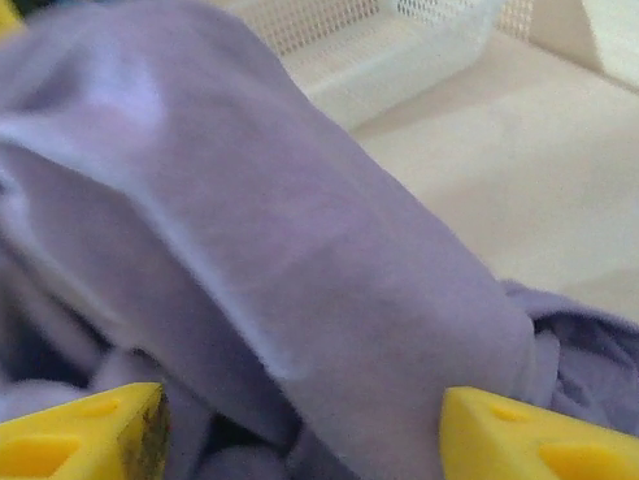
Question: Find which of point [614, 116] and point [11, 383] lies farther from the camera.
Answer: point [614, 116]

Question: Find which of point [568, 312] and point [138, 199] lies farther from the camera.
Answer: point [568, 312]

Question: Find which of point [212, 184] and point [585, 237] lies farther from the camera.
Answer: point [585, 237]

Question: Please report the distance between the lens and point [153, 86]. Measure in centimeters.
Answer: ~8.2 cm

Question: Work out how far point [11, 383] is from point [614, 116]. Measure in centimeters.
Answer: ~62.0 cm

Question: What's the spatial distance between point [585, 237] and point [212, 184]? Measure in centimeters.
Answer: ~45.8 cm

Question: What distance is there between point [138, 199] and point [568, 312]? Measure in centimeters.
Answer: ~33.5 cm

